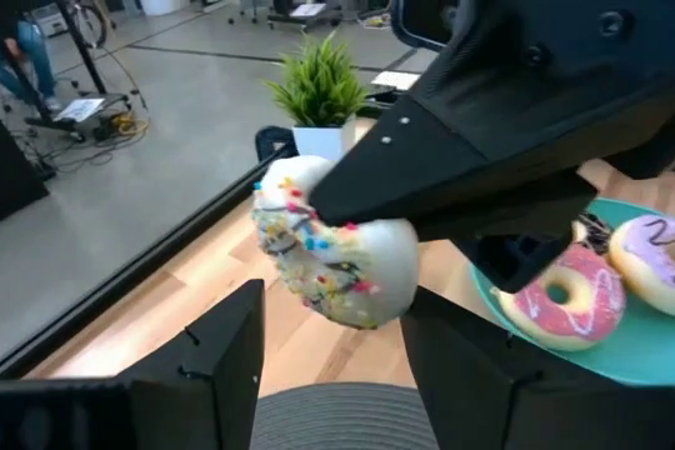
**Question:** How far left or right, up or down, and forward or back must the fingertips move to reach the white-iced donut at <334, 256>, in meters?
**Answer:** Move the gripper 0.002 meters to the left, 0.017 meters up and 0.010 meters back.

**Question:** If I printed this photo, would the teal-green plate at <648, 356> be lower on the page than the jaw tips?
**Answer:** Yes.

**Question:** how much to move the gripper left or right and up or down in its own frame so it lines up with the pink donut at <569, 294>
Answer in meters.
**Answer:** The in-plane displacement from the gripper axis to the pink donut at <569, 294> amounts to 0.191 meters to the right and 0.094 meters down.

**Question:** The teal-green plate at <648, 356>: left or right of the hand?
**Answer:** Should be right.

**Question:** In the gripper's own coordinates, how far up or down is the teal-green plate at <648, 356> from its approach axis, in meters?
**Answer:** About 0.125 meters down.

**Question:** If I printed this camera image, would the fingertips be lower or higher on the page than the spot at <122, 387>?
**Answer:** In the camera image, the fingertips appear higher than the spot at <122, 387>.

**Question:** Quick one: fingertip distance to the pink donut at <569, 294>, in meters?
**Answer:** Estimated at 0.273 meters.

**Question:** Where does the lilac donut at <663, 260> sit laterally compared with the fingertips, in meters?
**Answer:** It's 0.256 meters to the right.

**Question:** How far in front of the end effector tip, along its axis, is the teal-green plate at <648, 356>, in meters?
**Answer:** 0.139 meters more.

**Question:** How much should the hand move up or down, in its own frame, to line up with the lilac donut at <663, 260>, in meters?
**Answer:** In the gripper frame, the vertical correction needed to align with the lilac donut at <663, 260> is 0.067 meters down.

